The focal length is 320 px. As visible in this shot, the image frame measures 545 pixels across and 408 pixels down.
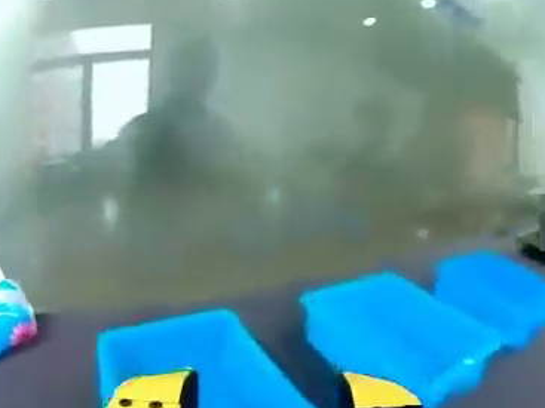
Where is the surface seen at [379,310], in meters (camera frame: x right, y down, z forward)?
(0.115, 0.112, 0.310)

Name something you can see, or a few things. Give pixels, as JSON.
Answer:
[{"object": "dark table", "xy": [530, 390]}, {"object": "big frosted glass wall", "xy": [278, 122]}]

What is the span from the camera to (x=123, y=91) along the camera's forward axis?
12.52 inches

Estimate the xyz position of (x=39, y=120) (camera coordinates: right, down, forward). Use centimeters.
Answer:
(-26.4, -10.5, 28.0)

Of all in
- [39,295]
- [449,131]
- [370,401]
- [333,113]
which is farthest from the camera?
[449,131]

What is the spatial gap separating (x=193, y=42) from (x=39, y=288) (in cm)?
36.1

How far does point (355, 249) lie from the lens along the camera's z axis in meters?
0.51

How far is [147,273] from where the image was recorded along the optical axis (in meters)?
0.37

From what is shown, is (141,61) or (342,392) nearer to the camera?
(342,392)

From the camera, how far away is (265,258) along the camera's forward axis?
0.44 meters

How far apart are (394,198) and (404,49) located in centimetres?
26.6

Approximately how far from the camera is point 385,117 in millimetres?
477

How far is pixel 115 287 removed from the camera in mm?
359

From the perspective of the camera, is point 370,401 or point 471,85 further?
point 471,85

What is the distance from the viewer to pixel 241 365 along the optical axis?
210mm

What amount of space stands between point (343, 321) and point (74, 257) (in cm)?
31.8

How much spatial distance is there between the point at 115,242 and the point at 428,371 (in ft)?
1.19

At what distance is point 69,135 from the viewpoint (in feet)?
0.99
